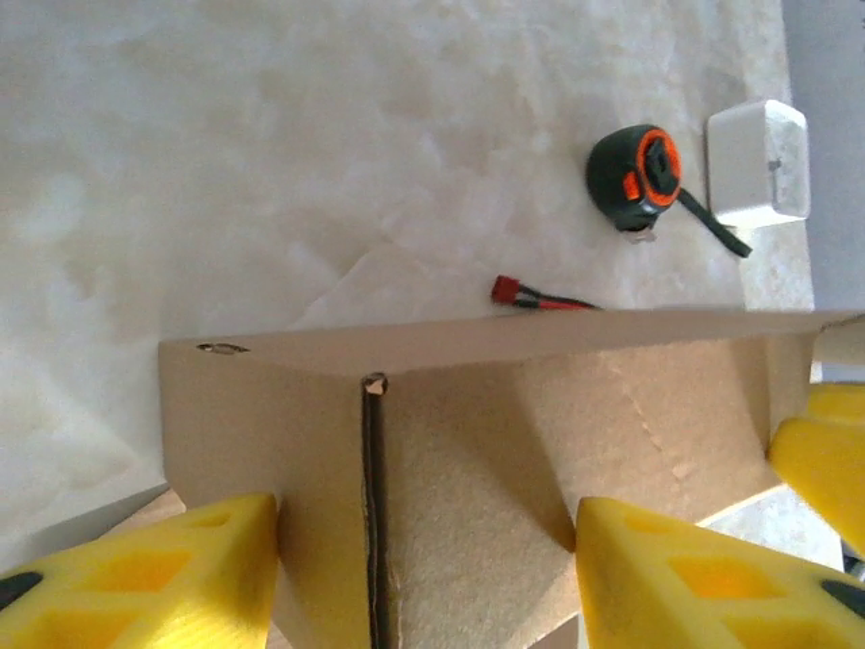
Question: If the tape measure switched sides relative to the gripper, would it end up on the camera's right?
Answer: No

Question: To line up the gripper with the tape measure, which way, left or right, should the tape measure be moved in the camera's view?
Answer: Left

